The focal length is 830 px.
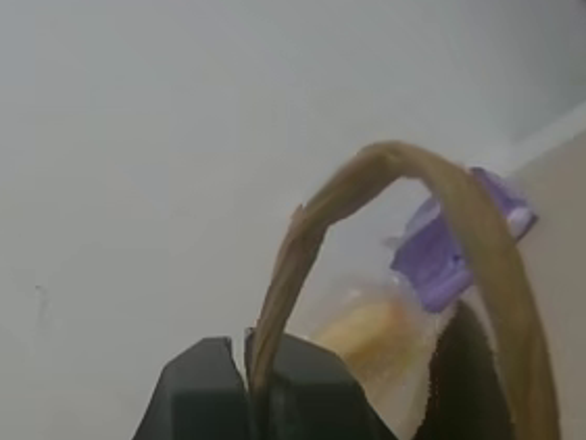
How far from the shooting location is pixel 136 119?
2.598 feet

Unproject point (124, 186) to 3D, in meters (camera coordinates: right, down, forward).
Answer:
(-0.158, -0.031, 0.766)

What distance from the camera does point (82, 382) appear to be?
26.33 inches

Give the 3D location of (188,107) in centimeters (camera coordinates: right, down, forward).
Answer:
(-10.3, -10.8, 81.1)

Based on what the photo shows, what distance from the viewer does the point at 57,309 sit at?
0.695m

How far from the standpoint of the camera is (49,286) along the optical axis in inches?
27.66

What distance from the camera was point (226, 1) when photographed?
0.860 m

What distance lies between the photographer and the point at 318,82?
2.845 feet

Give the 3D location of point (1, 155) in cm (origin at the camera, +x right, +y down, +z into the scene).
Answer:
(-27.0, -6.1, 74.6)

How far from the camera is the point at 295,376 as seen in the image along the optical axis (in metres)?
0.080

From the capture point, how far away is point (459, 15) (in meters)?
0.983

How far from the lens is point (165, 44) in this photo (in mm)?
824
